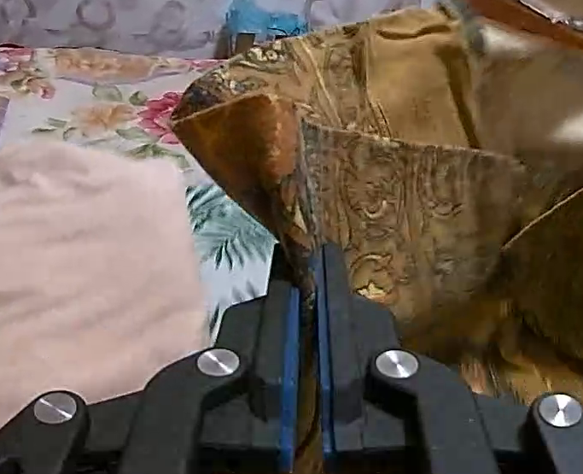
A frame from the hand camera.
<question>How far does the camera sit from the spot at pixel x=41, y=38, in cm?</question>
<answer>~178.3 cm</answer>
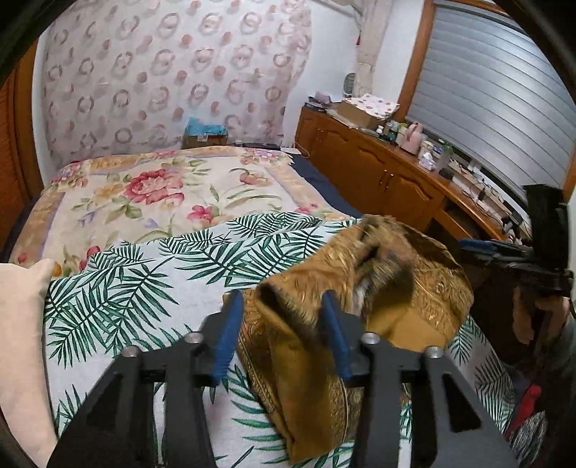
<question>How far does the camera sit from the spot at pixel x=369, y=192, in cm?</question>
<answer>~136.0 cm</answer>
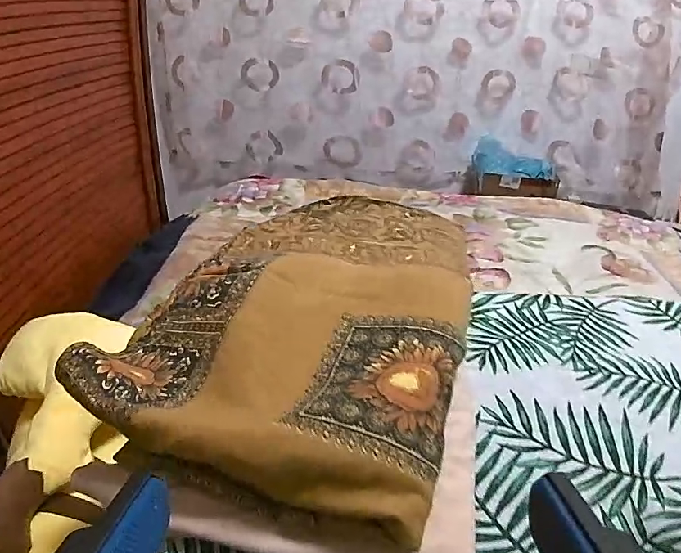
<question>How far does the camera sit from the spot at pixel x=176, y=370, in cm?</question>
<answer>~27.3 cm</answer>
